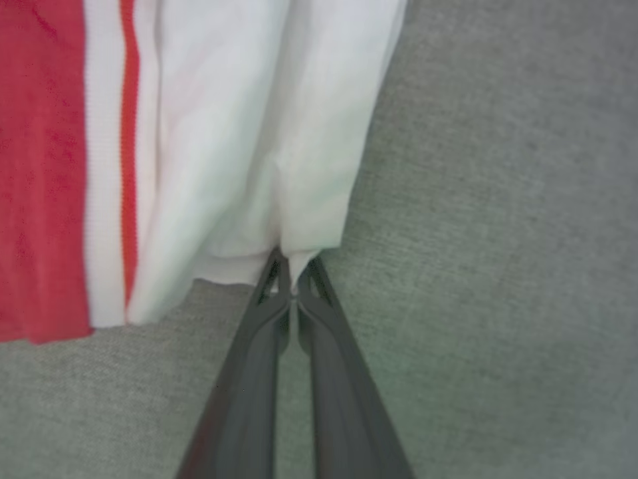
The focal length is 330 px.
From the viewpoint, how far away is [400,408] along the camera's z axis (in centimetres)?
10.9

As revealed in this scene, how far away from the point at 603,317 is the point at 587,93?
72 millimetres

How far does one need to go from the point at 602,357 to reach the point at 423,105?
0.107 metres

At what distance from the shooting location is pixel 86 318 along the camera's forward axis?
8.4 cm

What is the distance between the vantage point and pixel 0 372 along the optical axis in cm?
8.7

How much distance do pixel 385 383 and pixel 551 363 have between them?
0.058 metres

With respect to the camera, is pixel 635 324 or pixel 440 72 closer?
pixel 440 72

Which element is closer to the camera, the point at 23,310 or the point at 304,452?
the point at 23,310

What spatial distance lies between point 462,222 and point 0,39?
13.4cm

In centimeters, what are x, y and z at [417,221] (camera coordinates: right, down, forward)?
(2.8, -0.5, 9.6)

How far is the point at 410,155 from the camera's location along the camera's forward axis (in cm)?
9.2

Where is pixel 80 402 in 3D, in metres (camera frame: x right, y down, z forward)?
(-0.073, 0.051, 0.092)

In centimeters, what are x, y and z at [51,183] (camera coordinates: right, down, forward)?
(-7.0, -1.5, 7.7)

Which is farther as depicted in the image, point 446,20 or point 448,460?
point 448,460

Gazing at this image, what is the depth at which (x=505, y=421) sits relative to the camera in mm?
116

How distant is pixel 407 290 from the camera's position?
0.328 ft

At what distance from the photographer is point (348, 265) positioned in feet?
0.313

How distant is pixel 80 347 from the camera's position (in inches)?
3.49

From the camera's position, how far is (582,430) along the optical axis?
12.2cm

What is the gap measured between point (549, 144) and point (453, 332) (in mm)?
62

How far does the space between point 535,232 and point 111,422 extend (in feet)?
0.471
